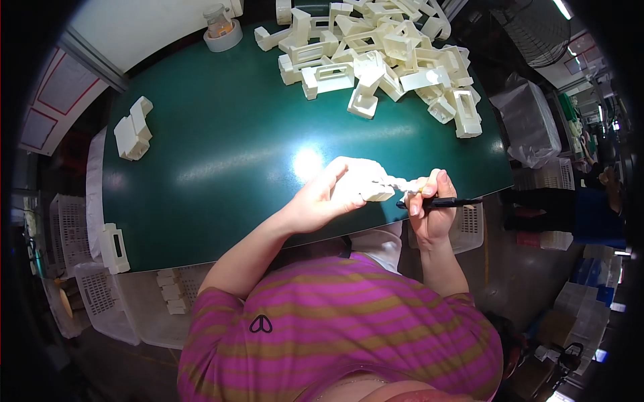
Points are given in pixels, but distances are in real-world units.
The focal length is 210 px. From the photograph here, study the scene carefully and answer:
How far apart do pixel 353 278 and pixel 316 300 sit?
65 mm

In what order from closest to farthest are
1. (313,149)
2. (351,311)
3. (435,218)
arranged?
(351,311) < (435,218) < (313,149)

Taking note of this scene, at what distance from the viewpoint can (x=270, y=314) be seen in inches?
8.35

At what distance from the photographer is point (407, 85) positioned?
0.358 meters

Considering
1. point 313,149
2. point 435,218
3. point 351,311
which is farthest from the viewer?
point 313,149

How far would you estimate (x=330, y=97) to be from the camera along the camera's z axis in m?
0.383

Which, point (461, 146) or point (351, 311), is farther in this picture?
point (461, 146)

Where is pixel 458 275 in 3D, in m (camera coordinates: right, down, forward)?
(0.238, 0.123, 0.293)

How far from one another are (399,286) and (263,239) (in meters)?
0.206

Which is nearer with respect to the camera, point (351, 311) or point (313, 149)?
point (351, 311)

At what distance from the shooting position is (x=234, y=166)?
360 millimetres

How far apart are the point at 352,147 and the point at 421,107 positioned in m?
0.207

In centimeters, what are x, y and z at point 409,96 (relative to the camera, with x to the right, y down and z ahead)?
(19.7, -25.4, 39.8)

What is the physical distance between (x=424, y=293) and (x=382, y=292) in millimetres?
81

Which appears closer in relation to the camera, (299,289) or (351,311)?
(351,311)

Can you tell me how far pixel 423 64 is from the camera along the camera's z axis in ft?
1.222

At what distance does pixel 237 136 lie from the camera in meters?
0.360

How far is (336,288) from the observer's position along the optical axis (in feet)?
0.831

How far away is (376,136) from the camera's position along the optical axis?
1.271 feet

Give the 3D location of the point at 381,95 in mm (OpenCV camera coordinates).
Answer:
(124, -242, 393)

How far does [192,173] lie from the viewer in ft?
1.160

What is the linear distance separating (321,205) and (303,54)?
34.1 centimetres

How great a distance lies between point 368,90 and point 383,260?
39.5 cm
